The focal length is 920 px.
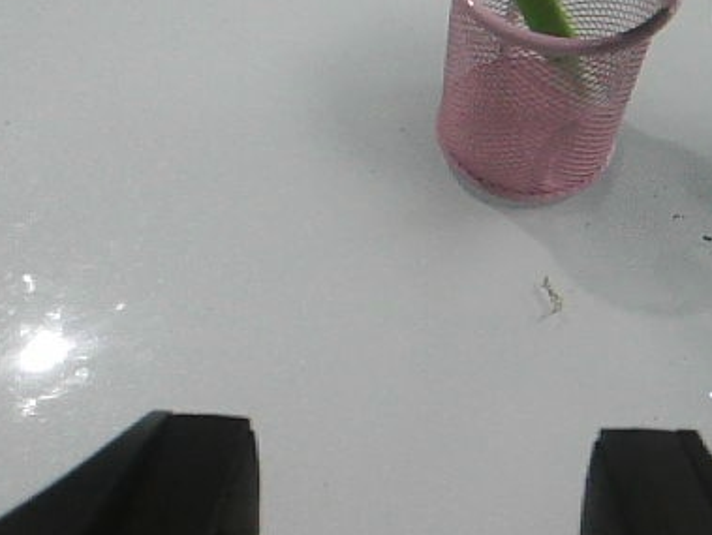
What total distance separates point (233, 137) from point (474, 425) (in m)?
0.170

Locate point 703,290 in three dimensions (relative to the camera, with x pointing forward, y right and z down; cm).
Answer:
(37.3, 14.4, 0.9)

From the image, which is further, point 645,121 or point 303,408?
point 645,121

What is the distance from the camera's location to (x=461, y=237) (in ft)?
1.276

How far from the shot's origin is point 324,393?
13.94 inches

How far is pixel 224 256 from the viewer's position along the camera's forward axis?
1.270ft

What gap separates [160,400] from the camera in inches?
13.97

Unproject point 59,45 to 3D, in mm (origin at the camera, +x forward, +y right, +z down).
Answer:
(450, -139, -104)

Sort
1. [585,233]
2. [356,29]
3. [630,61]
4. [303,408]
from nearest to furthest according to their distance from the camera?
[630,61] < [303,408] < [585,233] < [356,29]

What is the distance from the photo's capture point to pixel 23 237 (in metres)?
0.394

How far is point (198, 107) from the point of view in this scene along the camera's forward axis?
42.8 cm

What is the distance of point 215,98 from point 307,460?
0.180 metres

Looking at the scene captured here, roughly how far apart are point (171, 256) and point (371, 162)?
0.095 m

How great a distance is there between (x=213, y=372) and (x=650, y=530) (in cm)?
28.2

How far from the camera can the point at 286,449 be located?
1.126 feet

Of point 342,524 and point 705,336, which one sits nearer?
point 342,524

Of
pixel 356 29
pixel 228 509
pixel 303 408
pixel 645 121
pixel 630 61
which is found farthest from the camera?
pixel 356 29

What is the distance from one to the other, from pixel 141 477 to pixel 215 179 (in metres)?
0.314

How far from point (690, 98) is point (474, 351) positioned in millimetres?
170

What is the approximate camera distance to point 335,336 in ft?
1.202

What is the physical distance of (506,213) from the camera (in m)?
0.394

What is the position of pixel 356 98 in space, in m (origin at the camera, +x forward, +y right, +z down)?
(0.430, 0.000, -0.078)

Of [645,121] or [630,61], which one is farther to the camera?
[645,121]
